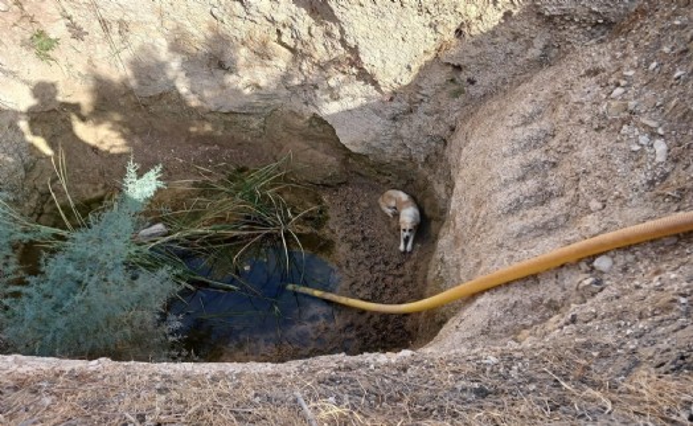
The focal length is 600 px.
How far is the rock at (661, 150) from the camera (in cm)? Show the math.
Edge pixels: (659, 138), (662, 162)
Actual size ≈ 10.1 cm
Size in the image = sqrt((662 - 659)^2 + (162 - 138)^2) = 24 px
Depth = focal length * actual size / size in the image = 600 * 10.1 / 24 = 252.5 cm
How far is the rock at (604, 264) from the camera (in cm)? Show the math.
Edge pixels: (592, 263), (613, 263)
Actual size ≈ 8.4 cm
Size in the image = 613 - 592 = 21 px
Depth = focal length * actual size / size in the image = 600 * 8.4 / 21 = 240.0 cm
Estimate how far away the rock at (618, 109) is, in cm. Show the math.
Edge pixels: (606, 110), (627, 110)
Actual size ≈ 9.4 cm
Size in the image = 627 - 606 = 21 px
Depth = focal length * actual size / size in the image = 600 * 9.4 / 21 = 268.6 cm
